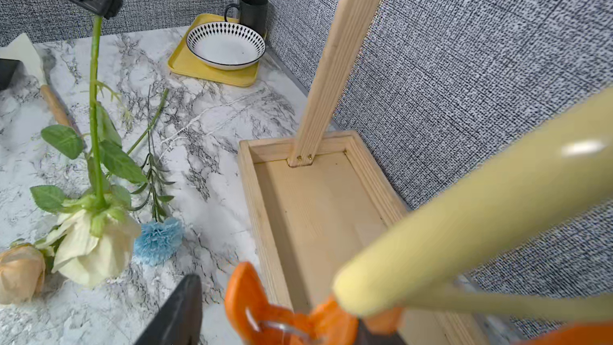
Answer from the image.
Distance and direction, both horizontal and vertical, from the gripper's aim to the orange plastic clothespin clip seen at (287, 333) in mm? Return JSON. Positive means right and up. Answer: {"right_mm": 6, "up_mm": -1}
